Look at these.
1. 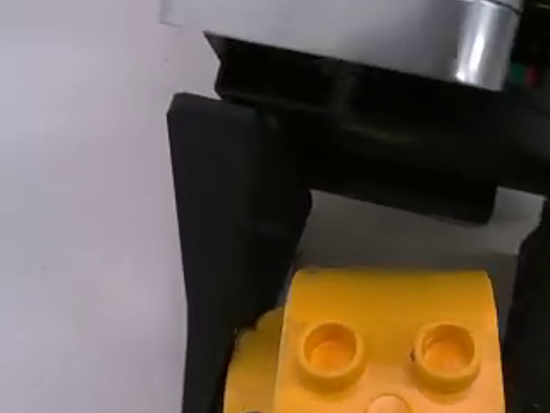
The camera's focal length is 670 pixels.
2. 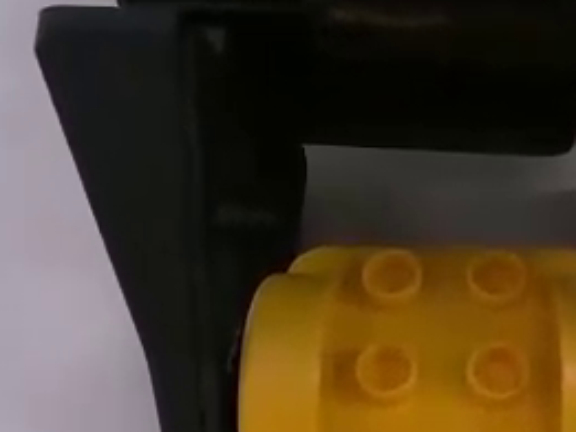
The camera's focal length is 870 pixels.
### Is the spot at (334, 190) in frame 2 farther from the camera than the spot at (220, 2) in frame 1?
yes

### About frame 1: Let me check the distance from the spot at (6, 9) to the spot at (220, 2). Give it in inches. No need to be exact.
about 9 in

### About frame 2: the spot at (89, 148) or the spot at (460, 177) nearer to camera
the spot at (89, 148)

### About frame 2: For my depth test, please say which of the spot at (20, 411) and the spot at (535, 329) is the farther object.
the spot at (20, 411)

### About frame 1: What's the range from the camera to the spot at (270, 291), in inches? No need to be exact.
about 6 in

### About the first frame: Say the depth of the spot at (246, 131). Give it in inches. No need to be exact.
about 5 in

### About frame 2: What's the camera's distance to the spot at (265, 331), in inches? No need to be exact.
about 5 in

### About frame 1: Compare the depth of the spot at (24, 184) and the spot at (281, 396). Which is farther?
the spot at (24, 184)

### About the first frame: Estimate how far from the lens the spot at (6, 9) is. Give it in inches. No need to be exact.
about 11 in

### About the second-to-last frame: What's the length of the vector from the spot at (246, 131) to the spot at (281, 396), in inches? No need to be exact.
about 2 in

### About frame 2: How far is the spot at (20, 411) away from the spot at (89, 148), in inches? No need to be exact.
about 3 in

